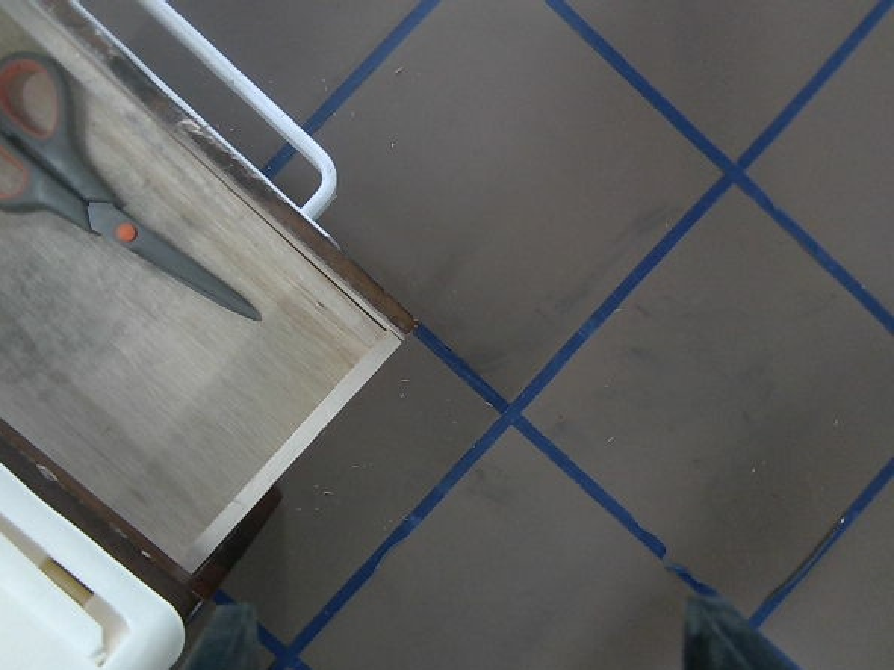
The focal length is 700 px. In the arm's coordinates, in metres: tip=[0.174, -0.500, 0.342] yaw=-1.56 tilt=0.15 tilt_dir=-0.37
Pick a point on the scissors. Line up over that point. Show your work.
Scissors: at (32, 173)
Going straight down, the gripper lands at: (408, 460)
Error right in the image ≈ -0.196 m
Error up in the image ≈ 0.166 m
Image right, in the arm's axes = (cos(yaw), sin(yaw)) = (cos(-1.56), sin(-1.56)) = (0.011, -1.000)
Image up, in the arm's axes = (-sin(yaw), cos(yaw)) = (1.000, 0.011)
Move = error right * image right + error up * image up = -0.196 * (0.011, -1.000) + 0.166 * (1.000, 0.011) = (0.164, 0.198) m
Target = tip + move = (0.174, -0.500) + (0.164, 0.198) = (0.338, -0.302) m
Length of the move = sqrt(0.164^2 + 0.198^2) = 0.257 m
Lined up before the move (within 0.02 m)? 0.257 >= 0.02, so no
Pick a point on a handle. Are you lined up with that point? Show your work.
Handle: at (27, 91)
Going straight down, the gripper lands at: (408, 460)
Error right in the image ≈ -0.203 m
Error up in the image ≈ 0.213 m
Image right, in the arm's axes = (cos(yaw), sin(yaw)) = (cos(-1.56), sin(-1.56)) = (0.011, -1.000)
Image up, in the arm's axes = (-sin(yaw), cos(yaw)) = (1.000, 0.011)
Move = error right * image right + error up * image up = -0.203 * (0.011, -1.000) + 0.213 * (1.000, 0.011) = (0.211, 0.205) m
Target = tip + move = (0.174, -0.500) + (0.211, 0.205) = (0.385, -0.295) m
Length of the move = sqrt(0.211^2 + 0.205^2) = 0.294 m
Lined up (within 0.02 m)? 0.294 >= 0.02, so no
